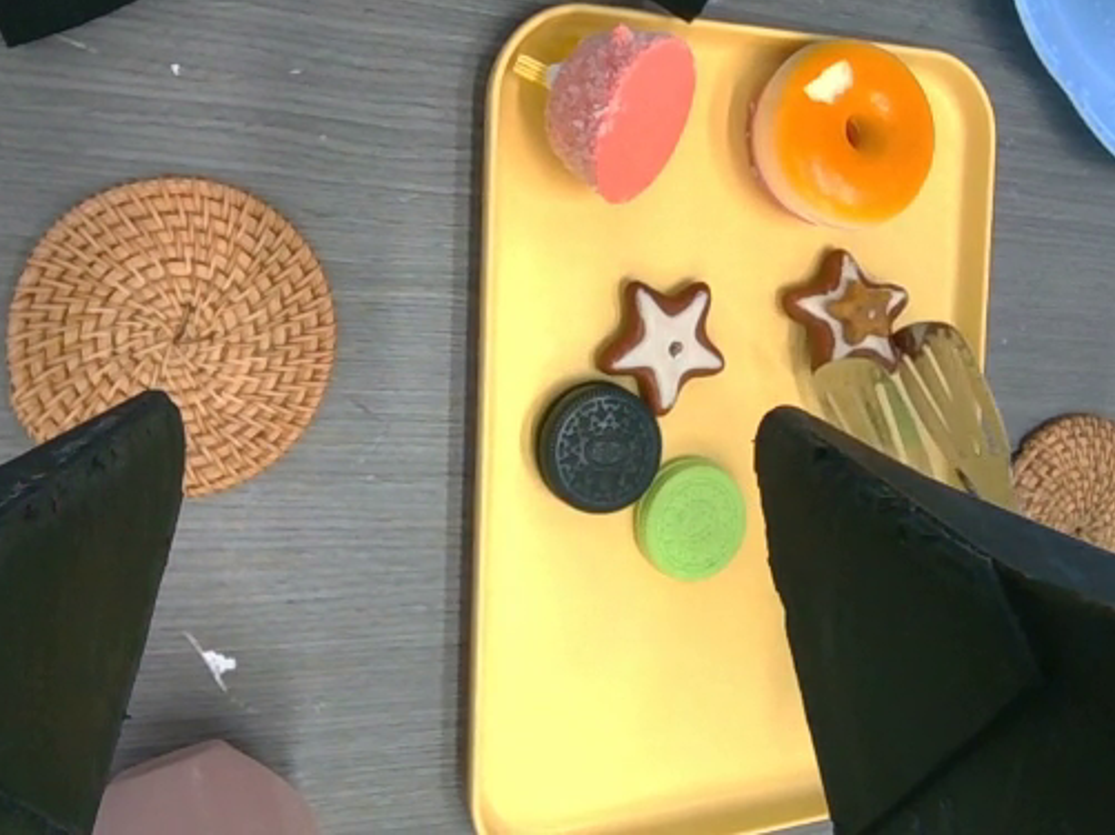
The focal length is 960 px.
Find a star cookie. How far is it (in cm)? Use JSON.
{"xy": [658, 351], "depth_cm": 34.1}
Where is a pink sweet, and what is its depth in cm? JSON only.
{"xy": [620, 101], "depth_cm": 28.8}
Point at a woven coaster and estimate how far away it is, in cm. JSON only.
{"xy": [169, 289], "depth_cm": 29.0}
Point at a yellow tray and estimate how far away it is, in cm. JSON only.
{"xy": [640, 722], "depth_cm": 36.0}
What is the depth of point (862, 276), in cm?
37.6
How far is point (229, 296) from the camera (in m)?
0.296
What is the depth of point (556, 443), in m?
0.326
